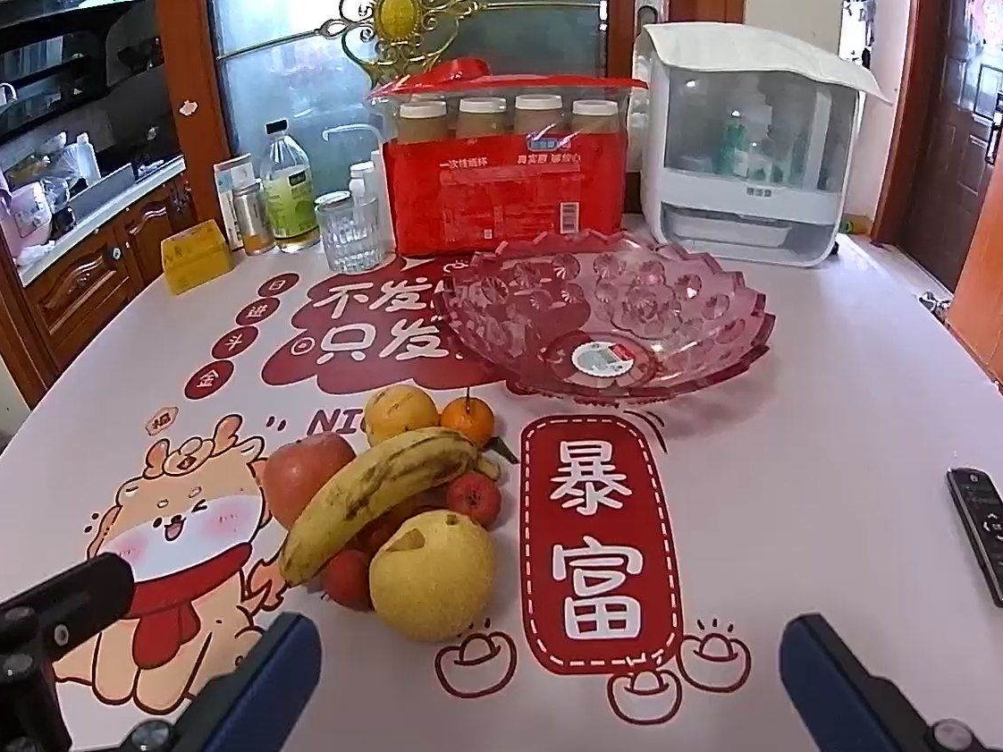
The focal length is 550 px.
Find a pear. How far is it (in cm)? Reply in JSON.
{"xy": [432, 575], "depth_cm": 26.3}
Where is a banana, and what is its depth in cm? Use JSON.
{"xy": [378, 490], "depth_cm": 29.9}
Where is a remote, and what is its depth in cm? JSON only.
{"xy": [993, 536], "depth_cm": 30.8}
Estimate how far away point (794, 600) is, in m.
0.306
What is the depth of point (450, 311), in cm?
42.0
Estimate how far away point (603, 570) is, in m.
0.325
